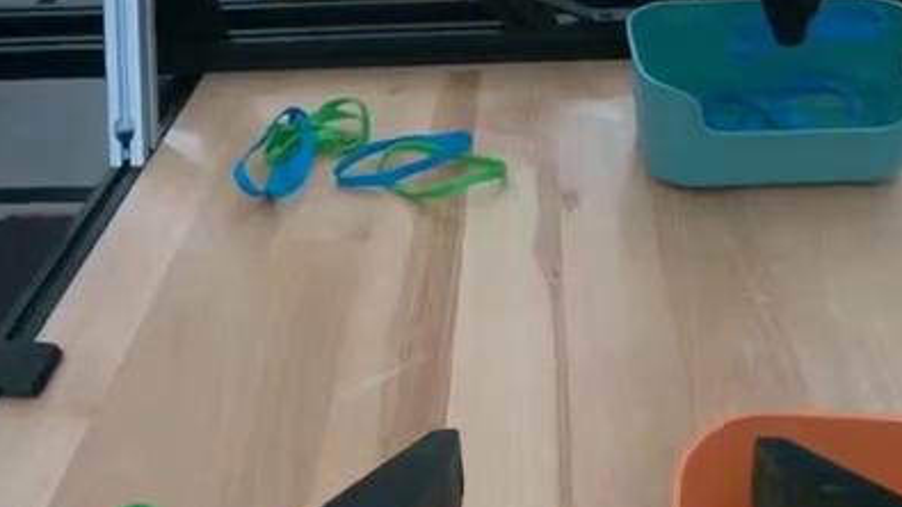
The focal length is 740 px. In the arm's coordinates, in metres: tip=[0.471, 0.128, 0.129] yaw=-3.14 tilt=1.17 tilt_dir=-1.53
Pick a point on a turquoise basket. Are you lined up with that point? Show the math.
Turquoise basket: pixel (843, 135)
Where the gripper would land if it went straight down: below the image
Gap right in the image ≈ 0.124 m
Gap up in the image ≈ 0.258 m
Image right, in the arm's axes = (cos(yaw), sin(yaw)) = (cos(-3.14), sin(-3.14)) = (-1.000, -0.002)
Image up, in the arm's axes = (-sin(yaw), cos(yaw)) = (0.002, -1.000)
Move = gap right · image right + gap up · image up = 0.124 · (-1.000, -0.002) + 0.258 · (0.002, -1.000) = (-0.123, -0.258) m
Goal = tip + move = (0.471, 0.128) + (-0.123, -0.258) = (0.348, -0.130) m
Length of the move = √((-0.123)² + (-0.258)²) = 0.286 m
Lined up (within 0.02 m)? 0.286 ≥ 0.02, so no
